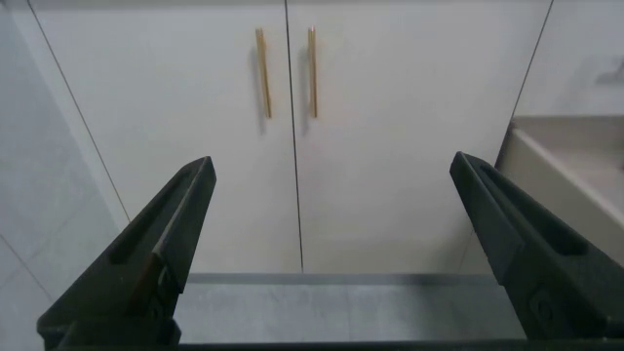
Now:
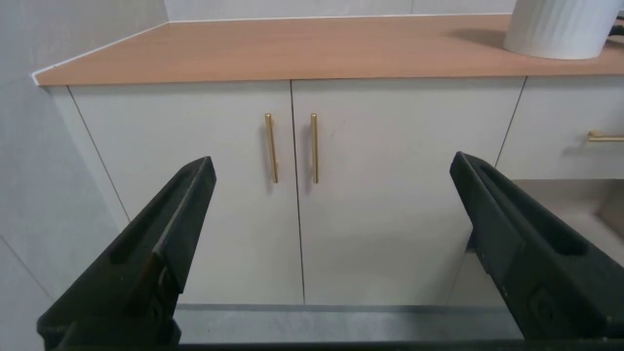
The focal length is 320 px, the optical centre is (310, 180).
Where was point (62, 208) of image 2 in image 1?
[24, 143]
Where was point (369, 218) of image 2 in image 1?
[374, 167]
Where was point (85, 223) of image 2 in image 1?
[53, 167]
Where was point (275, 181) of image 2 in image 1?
[268, 117]
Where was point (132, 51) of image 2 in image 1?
out of view
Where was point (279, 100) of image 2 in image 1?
[272, 14]
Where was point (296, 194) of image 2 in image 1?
[293, 136]
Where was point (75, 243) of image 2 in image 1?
[40, 187]
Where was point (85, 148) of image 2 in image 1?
[52, 79]
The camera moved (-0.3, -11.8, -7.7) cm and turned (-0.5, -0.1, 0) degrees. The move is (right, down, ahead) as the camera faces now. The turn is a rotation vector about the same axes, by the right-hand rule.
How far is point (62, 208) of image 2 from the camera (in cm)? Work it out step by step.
Same point in image 1: (24, 143)
Lens distortion: small
Without the rotation = (24, 143) rotated by (0.5, 0.1, 0) degrees = (25, 140)
Shift in y = 140 - 208 = -68 px
Pixels from centre = 140 - 180 = -40 px
Depth = (focal length × move down - pixels from centre × move ahead) / shift = (320 × (-11.8) - (-40) × (-7.7)) / (-68) = (-3776 - 308) / (-68) = -4084 / (-68) = 60.1 cm
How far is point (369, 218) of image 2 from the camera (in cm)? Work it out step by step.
Same point in image 1: (374, 167)
Lens distortion: small
Without the rotation = (374, 167) rotated by (0.5, 0.1, 0) degrees = (375, 164)
Shift in y = 164 - 218 = -54 px
Pixels from centre = 164 - 180 = -16 px
Depth = (focal length × move down - pixels from centre × move ahead) / shift = (320 × (-11.8) - (-16) × (-7.7)) / (-54) = (-3776 - 123.2) / (-54) = -3899.2 / (-54) = 72.2 cm
